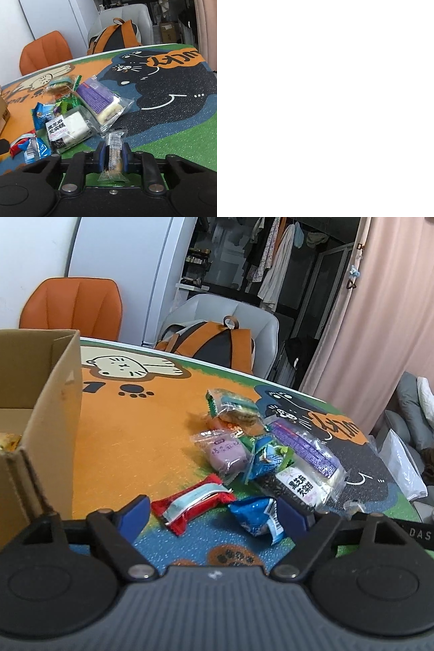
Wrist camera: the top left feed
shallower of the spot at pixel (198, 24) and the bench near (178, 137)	bench near (178, 137)
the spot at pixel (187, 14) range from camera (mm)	1199
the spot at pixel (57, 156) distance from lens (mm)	89
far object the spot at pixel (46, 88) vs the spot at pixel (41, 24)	spot at pixel (41, 24)
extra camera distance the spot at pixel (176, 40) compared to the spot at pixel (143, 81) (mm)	2102
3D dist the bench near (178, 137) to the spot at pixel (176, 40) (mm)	2849
